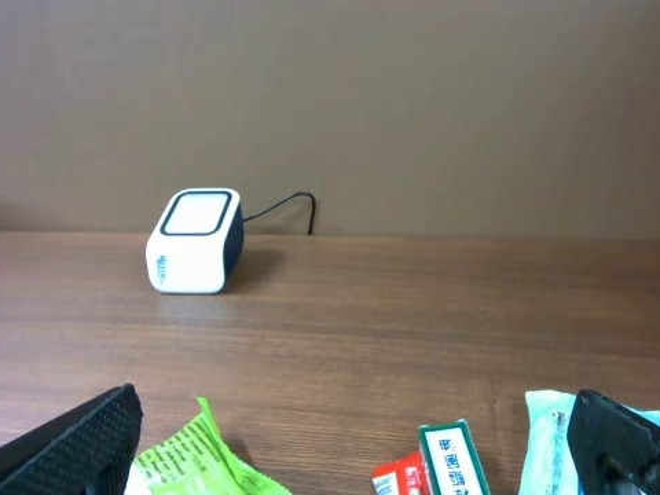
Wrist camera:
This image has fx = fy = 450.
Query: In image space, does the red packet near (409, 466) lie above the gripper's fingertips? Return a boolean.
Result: False.
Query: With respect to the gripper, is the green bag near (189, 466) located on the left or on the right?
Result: I'm going with left.
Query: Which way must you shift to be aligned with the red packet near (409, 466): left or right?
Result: I'm going with right.
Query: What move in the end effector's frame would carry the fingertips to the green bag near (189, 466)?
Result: The gripper should go 3.9 in left, 6.3 in down and 4.5 in forward.
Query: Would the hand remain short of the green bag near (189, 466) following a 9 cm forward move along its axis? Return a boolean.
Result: True
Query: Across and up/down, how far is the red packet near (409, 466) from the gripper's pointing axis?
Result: Shift 1.3 in right and 6.8 in down.
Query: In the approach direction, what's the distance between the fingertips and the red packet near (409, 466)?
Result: Something like 4.9 in.
